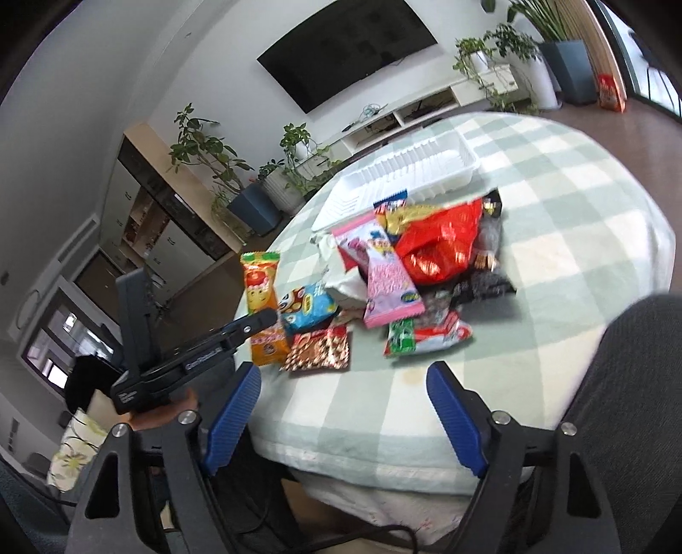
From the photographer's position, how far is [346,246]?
241mm

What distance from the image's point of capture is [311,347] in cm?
24.8

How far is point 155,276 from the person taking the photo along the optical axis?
388.8cm

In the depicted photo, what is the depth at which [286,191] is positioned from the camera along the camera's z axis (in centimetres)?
227.5

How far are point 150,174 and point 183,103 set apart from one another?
3.190 ft

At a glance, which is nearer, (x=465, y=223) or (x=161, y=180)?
(x=465, y=223)

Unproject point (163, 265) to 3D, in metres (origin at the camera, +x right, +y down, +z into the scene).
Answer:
(-2.999, -0.502, 3.607)

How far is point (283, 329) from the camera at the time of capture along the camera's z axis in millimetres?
265

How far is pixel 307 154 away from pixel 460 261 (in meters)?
2.258

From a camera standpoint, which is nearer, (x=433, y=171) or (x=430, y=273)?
(x=430, y=273)

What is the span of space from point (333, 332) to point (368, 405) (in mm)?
81

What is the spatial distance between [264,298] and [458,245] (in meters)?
0.190

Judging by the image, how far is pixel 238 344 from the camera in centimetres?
22.4

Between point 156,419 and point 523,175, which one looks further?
point 523,175

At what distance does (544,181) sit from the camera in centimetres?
20.8

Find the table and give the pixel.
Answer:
(588,205)

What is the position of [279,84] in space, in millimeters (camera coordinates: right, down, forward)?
(-555, -1868, 1693)

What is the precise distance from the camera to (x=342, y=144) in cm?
188.4
